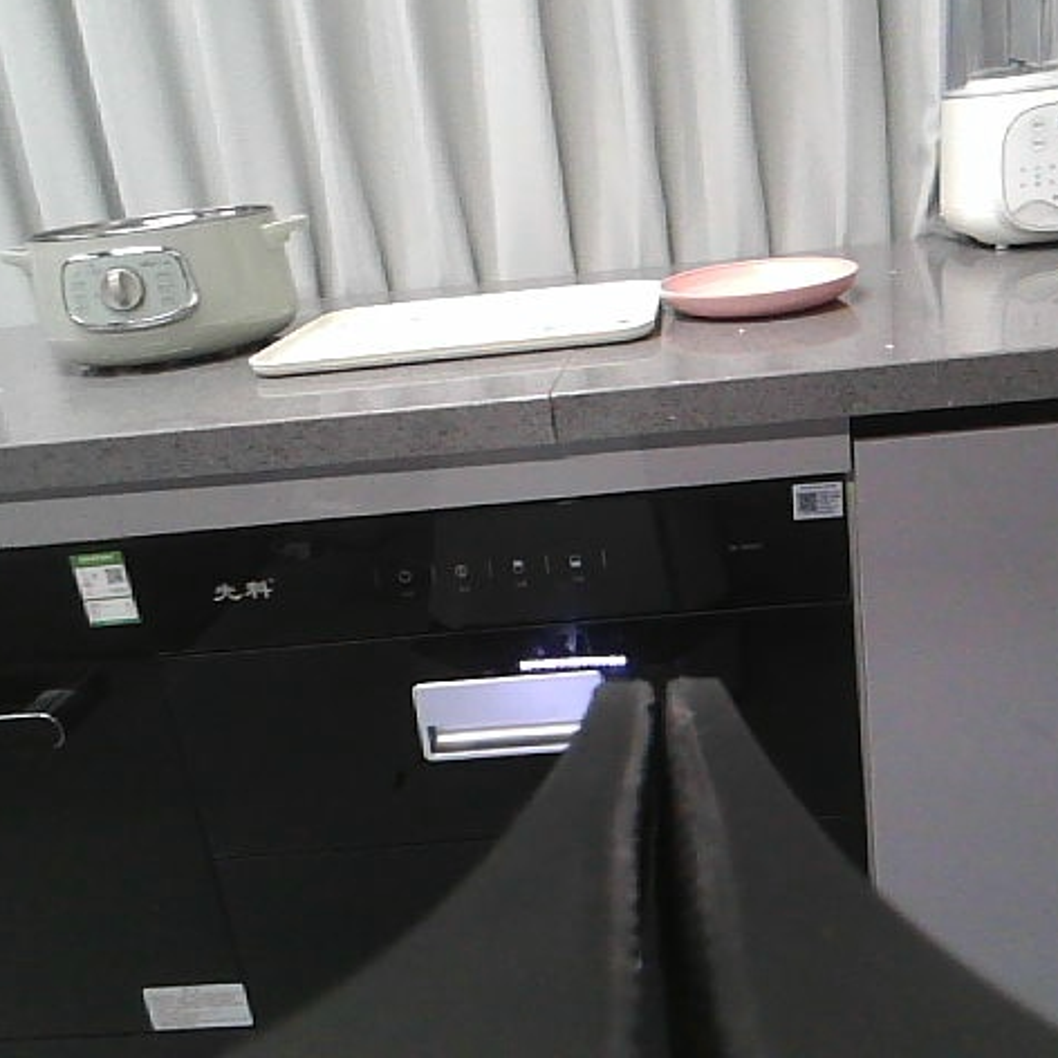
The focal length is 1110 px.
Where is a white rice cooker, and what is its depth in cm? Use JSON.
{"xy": [184, 283], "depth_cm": 110.7}
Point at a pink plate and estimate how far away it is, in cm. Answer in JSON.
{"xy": [698, 294], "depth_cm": 104.4}
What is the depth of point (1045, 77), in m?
1.194
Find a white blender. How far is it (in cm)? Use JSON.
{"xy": [1043, 106], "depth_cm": 117.2}
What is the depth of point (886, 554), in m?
0.895
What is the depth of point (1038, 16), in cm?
126.7
